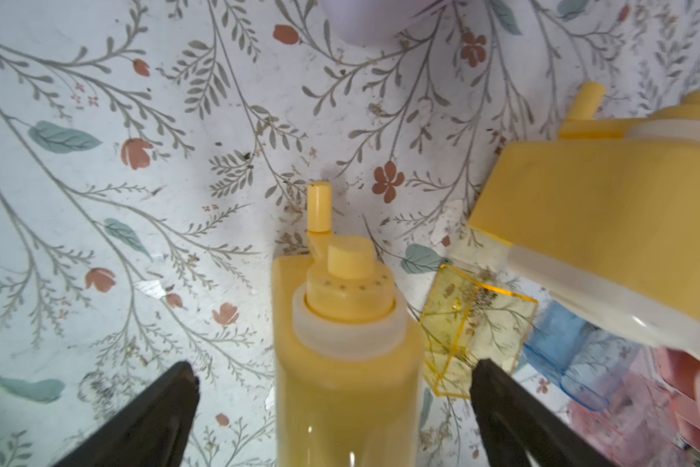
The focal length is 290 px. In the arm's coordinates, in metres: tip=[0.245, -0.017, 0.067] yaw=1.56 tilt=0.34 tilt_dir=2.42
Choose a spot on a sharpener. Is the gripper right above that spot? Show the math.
Sharpener: at (341, 359)
Where the gripper would land: (341, 374)
Gap right in the image ≈ -0.004 m
Gap up in the image ≈ 0.019 m
Image right, in the arm's axes = (cos(yaw), sin(yaw)) = (cos(1.56), sin(1.56)) = (0.011, 1.000)
Image up, in the arm's axes = (-sin(yaw), cos(yaw)) = (-1.000, 0.011)
Move = gap right × image right + gap up × image up = -0.004 × (0.011, 1.000) + 0.019 × (-1.000, 0.011) = (-0.019, -0.004) m
Target = tip + move = (0.245, -0.017) + (-0.019, -0.004) = (0.226, -0.021) m
Distance to move = √((-0.019)² + (-0.004)²) = 0.019 m
Lined up (within 0.02 m)? 0.019 < 0.02, so yes
